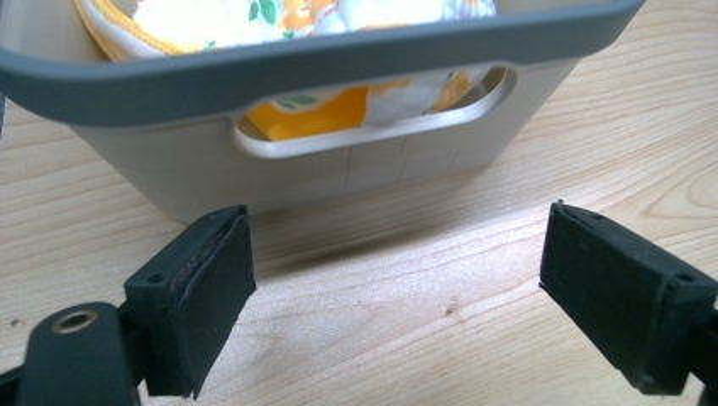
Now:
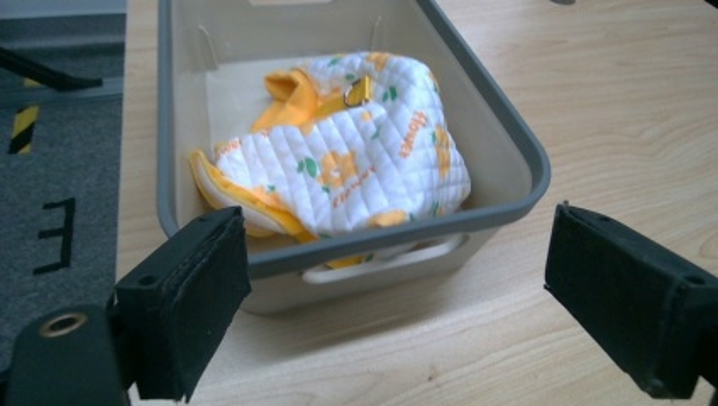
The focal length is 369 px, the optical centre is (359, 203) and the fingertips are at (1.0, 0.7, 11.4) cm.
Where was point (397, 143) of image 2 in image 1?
out of view
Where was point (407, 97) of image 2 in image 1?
out of view
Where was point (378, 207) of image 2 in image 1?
[363, 17]
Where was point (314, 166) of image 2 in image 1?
[272, 8]
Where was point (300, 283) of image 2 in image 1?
[233, 150]
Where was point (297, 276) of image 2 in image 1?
[223, 133]
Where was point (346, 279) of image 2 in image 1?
[315, 155]
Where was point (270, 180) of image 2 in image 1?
[208, 30]
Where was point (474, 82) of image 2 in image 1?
out of view
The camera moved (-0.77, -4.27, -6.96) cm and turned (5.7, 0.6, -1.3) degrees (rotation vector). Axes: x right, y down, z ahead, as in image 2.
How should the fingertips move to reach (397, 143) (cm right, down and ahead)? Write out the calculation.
Match in image 1: out of view, so can't triangulate
Estimated depth ≈ 19.5 cm
Right of the camera = (x − centre x) × depth ÷ focal length = (397 − 359) × 19.5 ÷ 369 = 2.0 cm
Down from the camera = (y − centre y) × depth ÷ focal length = (143 − 203) × 19.5 ÷ 369 = -3.2 cm
Offset = (right, down, depth) − fingertips = (2.0, -3.2, 19.5) − (1.0, 0.7, 11.4) = (1.0, -3.9, 8.1) cm
Would the fingertips close on that exact spot? no
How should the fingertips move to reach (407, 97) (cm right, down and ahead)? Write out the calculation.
Match in image 1: out of view, so can't triangulate
Estimated depth ≈ 20.9 cm
Right of the camera = (x − centre x) × depth ÷ focal length = (407 − 359) × 20.9 ÷ 369 = 2.7 cm
Down from the camera = (y − centre y) × depth ÷ focal length = (97 − 203) × 20.9 ÷ 369 = -6.0 cm
Offset = (right, down, depth) − fingertips = (2.7, -6.0, 20.9) − (1.0, 0.7, 11.4) = (1.7, -6.7, 9.5) cm
Would the fingertips close on that exact spot? no
